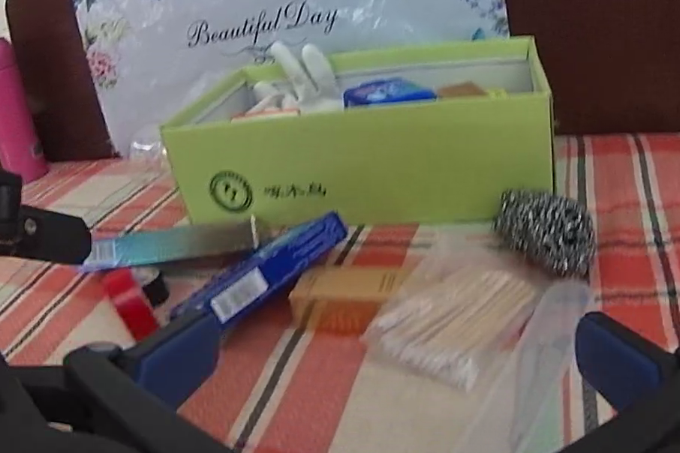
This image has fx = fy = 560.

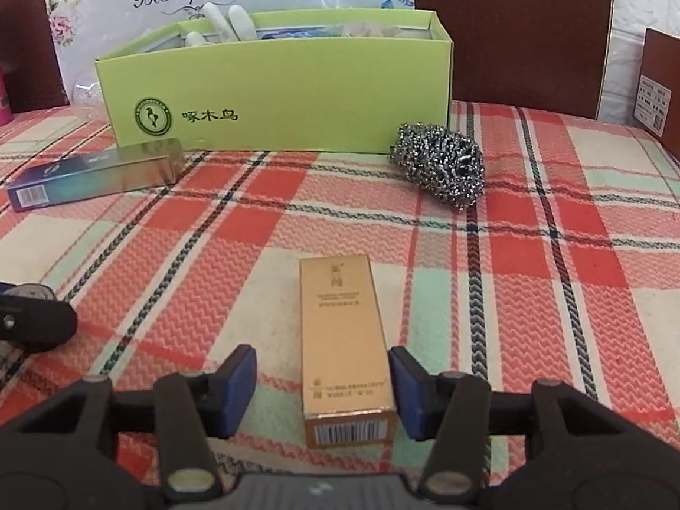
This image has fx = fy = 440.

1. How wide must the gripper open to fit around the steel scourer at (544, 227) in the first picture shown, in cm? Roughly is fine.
It measures about 4 centimeters.
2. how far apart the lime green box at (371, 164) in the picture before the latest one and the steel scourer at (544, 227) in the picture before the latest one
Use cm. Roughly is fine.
They're about 12 centimeters apart.
